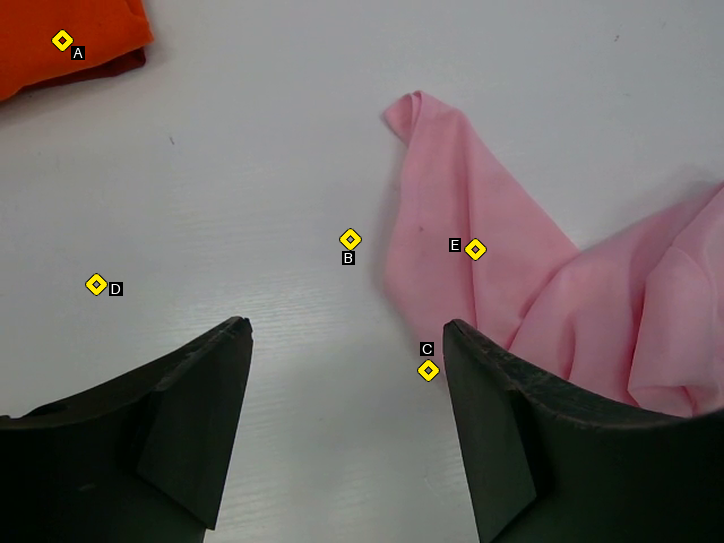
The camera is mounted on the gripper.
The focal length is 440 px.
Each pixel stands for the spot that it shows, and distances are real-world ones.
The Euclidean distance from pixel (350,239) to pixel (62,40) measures 23.4 cm.
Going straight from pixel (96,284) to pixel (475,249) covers 26.8 cm.
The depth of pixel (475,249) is 31.5 cm.
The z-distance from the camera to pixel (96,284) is 30.7 cm.
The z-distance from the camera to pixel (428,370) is 31.4 cm.
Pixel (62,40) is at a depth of 29.3 cm.
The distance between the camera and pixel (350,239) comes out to 32.4 cm.
